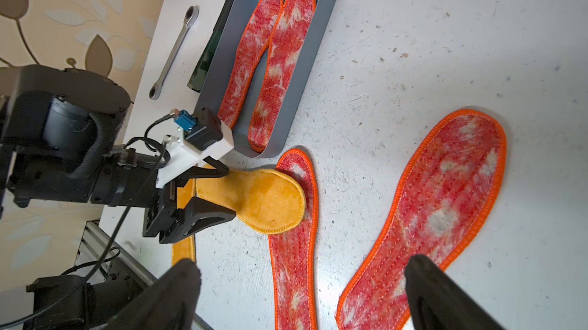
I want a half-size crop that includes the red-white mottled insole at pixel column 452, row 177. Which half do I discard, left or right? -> Left
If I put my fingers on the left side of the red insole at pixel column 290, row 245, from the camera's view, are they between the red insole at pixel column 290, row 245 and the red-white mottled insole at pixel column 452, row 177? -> No
